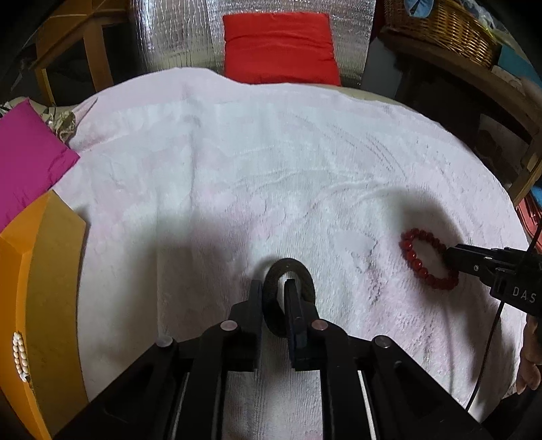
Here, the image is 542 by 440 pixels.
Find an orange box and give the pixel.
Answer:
(44, 288)

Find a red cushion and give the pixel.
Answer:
(279, 47)

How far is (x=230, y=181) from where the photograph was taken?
19.8 cm

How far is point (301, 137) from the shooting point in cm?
25.0

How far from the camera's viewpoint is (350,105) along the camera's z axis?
0.339 m

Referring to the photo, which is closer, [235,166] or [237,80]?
[235,166]

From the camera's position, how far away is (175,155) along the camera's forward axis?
0.768 ft

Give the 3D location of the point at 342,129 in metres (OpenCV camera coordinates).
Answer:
(0.107, -0.155, 0.271)

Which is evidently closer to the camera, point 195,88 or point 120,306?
point 120,306

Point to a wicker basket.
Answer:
(444, 26)

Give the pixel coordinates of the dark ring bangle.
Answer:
(287, 268)

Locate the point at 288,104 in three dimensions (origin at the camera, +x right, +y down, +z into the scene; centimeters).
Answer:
(3.2, -23.4, 32.7)

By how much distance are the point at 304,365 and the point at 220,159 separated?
0.215m

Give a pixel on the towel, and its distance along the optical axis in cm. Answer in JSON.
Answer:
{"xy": [236, 169], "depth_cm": 20.9}

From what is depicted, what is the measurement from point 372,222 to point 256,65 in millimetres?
642

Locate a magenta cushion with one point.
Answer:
(26, 158)

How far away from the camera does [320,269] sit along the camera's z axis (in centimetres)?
14.7

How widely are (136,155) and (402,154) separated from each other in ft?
1.288

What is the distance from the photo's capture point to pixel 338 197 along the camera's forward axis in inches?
7.26

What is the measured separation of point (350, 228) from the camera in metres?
0.166

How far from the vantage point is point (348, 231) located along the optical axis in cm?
16.5

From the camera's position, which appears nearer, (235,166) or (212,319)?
(212,319)
